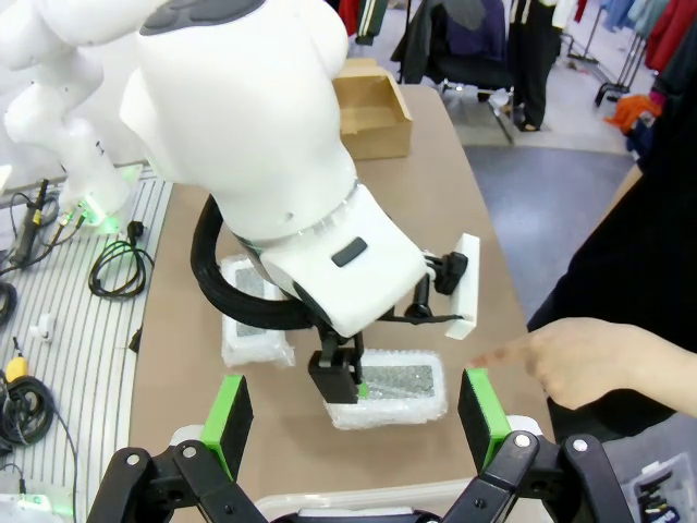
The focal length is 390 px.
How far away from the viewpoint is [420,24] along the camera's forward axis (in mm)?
1859

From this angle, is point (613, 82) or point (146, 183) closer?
point (146, 183)

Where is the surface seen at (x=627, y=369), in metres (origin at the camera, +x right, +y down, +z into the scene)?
(0.237, 0.085, 0.272)

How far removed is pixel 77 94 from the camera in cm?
60.8

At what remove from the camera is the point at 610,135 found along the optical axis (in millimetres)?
2441

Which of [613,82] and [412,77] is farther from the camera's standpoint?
[613,82]

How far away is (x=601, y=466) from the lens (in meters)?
0.08

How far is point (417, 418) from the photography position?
0.45m

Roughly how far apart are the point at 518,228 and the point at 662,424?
3.982 feet

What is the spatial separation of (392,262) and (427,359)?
12.05 inches

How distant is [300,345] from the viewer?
1.826 feet

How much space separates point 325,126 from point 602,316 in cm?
53.2

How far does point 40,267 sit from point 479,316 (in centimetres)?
99.8

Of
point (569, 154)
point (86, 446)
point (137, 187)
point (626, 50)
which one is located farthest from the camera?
point (626, 50)

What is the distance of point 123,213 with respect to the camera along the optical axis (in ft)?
2.83

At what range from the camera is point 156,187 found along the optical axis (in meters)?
0.92

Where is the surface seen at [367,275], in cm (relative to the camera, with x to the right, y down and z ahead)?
(1.0, 0.3, 21.1)

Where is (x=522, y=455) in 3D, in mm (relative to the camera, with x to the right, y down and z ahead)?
(44, 48, 87)

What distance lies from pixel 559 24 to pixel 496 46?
1.442 feet

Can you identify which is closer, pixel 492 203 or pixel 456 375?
pixel 456 375

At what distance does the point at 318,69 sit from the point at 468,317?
17.0 centimetres

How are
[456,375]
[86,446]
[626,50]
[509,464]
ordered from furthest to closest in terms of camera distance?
[626,50] > [86,446] > [456,375] > [509,464]

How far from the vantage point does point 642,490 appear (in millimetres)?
1077
